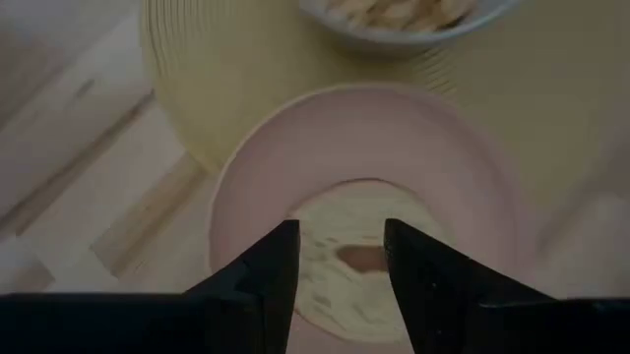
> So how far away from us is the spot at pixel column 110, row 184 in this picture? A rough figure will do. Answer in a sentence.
The camera is 0.22 m from the spot at pixel column 110, row 184.
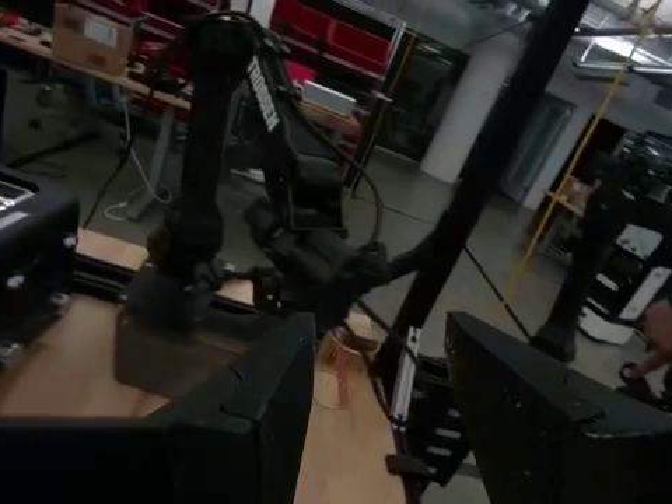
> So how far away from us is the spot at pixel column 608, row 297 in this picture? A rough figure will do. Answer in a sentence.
The camera is 3.68 m from the spot at pixel column 608, row 297.
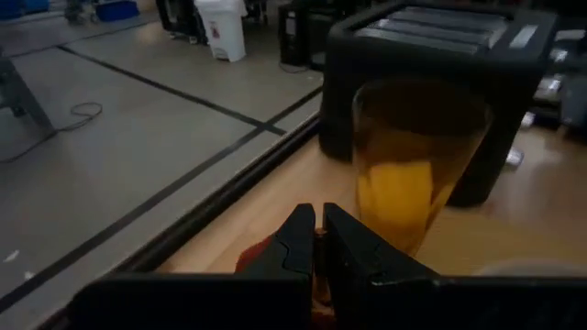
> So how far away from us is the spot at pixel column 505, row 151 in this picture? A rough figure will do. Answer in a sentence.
The camera is 0.31 m from the spot at pixel column 505, row 151.
